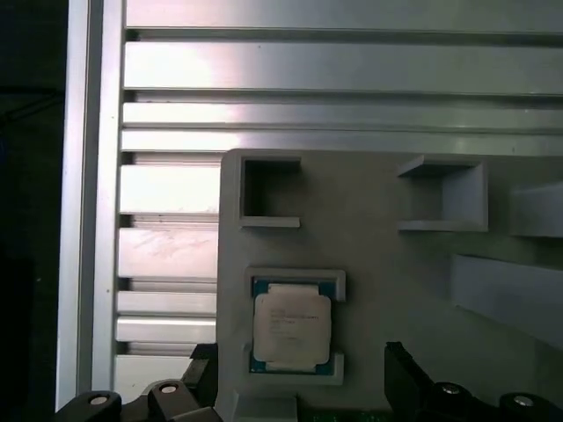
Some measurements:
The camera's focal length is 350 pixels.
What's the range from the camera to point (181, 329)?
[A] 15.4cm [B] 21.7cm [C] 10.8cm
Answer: [B]
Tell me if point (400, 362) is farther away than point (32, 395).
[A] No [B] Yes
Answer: [A]
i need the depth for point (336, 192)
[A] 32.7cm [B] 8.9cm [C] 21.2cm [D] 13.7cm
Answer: [C]
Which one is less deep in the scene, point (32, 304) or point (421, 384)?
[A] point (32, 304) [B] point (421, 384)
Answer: [B]
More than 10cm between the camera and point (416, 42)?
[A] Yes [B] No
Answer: [A]
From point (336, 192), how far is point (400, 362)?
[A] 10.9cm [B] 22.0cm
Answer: [A]
